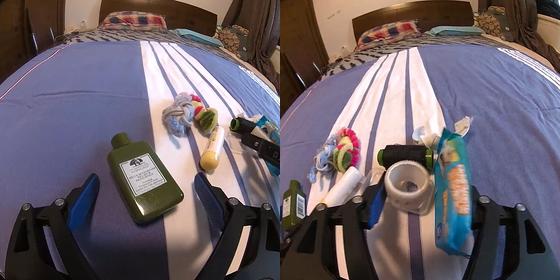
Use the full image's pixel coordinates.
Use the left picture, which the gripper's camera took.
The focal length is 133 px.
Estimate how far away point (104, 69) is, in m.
0.261
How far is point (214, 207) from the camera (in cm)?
7.2
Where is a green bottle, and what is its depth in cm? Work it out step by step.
Pixel: (143, 178)
Edges: (117, 187), (160, 160)
Size in the image = √((160 − 117)² + (187 − 160)²) = 51 px
Real size ≈ 3.9 cm
Distance from the camera = focal length × real size ÷ size in the image = 133 × 3.9 ÷ 51 = 10.2 cm
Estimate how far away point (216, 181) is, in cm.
12.3
